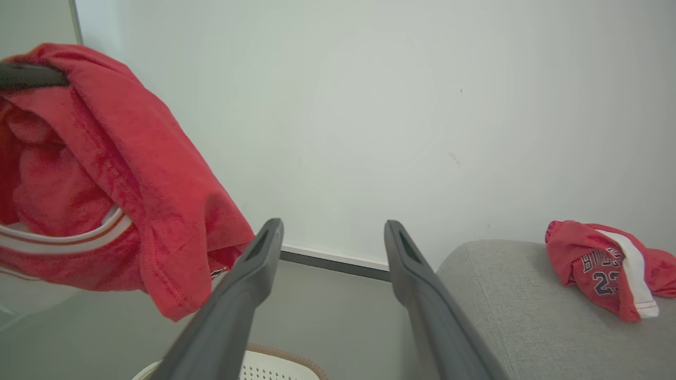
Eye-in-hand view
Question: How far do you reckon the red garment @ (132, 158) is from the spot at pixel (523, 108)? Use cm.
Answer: 74.1 cm

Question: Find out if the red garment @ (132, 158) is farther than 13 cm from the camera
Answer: yes

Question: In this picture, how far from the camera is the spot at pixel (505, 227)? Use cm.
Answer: 71.1 cm

